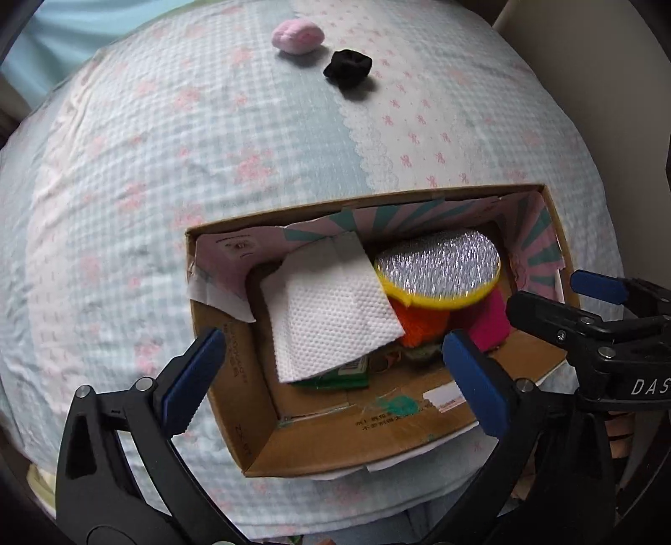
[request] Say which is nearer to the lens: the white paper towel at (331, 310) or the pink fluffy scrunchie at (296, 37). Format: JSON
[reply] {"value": "white paper towel"}
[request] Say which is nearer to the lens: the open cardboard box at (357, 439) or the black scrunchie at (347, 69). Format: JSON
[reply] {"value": "open cardboard box"}
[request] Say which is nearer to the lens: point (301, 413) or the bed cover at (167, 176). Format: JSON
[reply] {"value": "point (301, 413)"}
